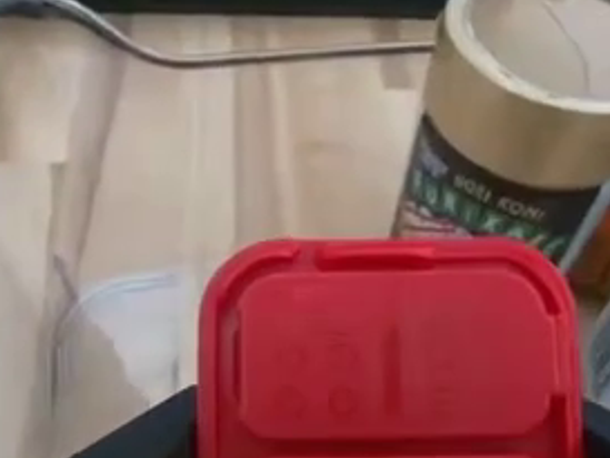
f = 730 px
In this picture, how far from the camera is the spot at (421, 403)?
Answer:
~0.087 m.
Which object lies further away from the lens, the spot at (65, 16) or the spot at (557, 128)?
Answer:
The spot at (65, 16).
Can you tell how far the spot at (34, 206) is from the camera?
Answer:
~0.280 m.
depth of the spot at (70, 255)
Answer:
~0.267 m.
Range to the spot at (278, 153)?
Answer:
~0.310 m.
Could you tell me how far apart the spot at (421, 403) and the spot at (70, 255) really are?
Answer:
~0.205 m.
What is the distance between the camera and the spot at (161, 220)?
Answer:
~0.281 m.
